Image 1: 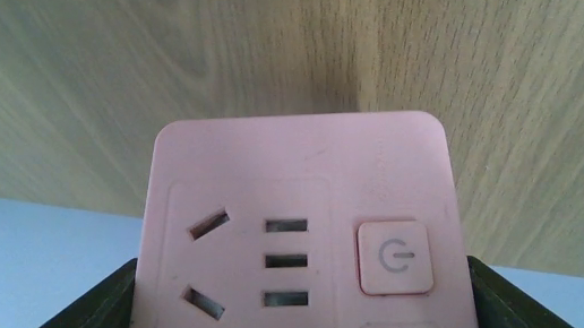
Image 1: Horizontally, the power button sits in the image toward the right.
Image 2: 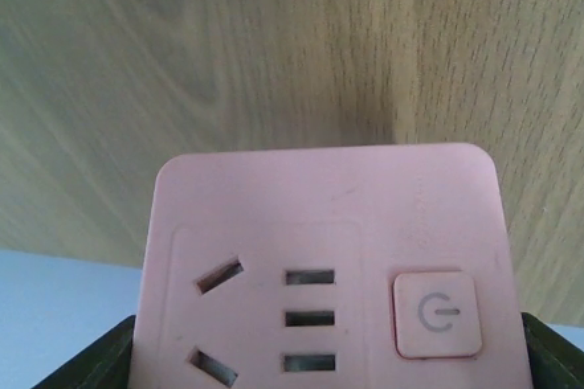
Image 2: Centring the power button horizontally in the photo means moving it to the left.
